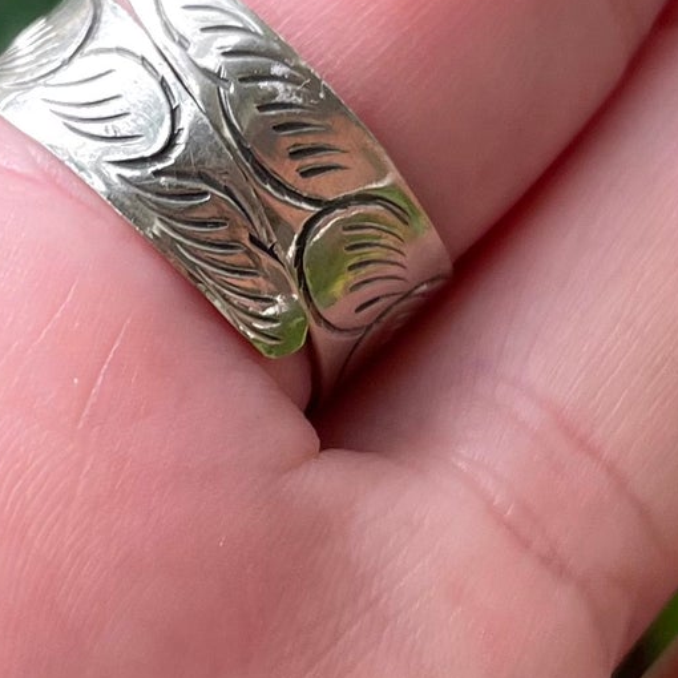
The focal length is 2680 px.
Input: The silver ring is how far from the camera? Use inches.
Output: 4.5
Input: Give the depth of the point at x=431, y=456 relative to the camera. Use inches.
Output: 4.7
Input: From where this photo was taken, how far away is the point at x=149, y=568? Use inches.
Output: 4.4
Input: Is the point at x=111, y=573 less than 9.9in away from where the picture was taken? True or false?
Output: true
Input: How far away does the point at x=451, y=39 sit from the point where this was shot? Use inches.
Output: 4.6
